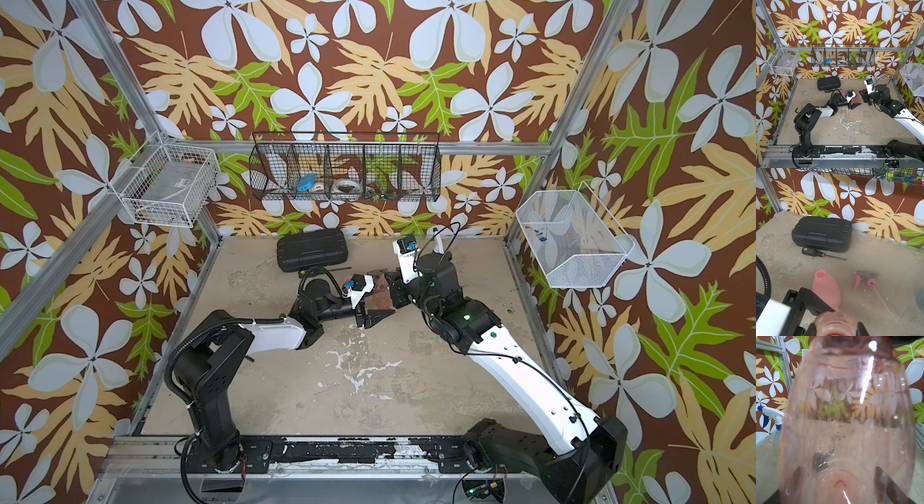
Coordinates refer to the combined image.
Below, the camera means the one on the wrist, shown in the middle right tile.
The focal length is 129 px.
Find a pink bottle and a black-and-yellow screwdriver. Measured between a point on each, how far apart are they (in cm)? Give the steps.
Pink bottle: pixel (827, 289), depth ~ 33.5 cm
Black-and-yellow screwdriver: pixel (811, 251), depth ~ 52.8 cm
Difference in the image plane ~ 12.7 cm
Depth difference = 52.8 - 33.5 = 19.3 cm
Straight-line distance = sqrt(difference in the image plane**2 + depth difference**2) = sqrt(12.7**2 + 19.3**2) = 23.1 cm
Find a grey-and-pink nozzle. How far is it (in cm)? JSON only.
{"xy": [868, 274], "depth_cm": 44.8}
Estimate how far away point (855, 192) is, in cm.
51.2
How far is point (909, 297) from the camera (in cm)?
40.6
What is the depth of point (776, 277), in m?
0.50
